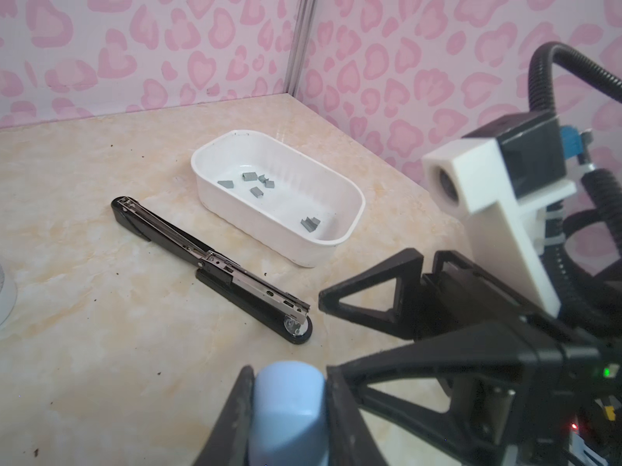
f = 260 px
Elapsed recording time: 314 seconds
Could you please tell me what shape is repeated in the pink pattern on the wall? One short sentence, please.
The repeated shape is a heart.

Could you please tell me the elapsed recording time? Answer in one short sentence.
The elapsed recording time is 314 seconds.

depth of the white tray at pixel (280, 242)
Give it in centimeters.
About 34.5 cm

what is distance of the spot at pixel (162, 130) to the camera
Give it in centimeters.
About 47.9 cm

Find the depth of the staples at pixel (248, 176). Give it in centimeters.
About 45.0 cm

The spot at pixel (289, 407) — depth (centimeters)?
About 7.3 cm

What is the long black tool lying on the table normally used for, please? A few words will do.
Fastening sheets of paper together

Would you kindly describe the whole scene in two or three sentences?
A black stapler lies opened out on a pale, marbled tabletop, beside a white container holding several small grey pieces. Pink patterned walls stand behind the table. A black robotic hand with a white section and black cables reaches in from the right, and a light blue rounded tip shows at the bottom.

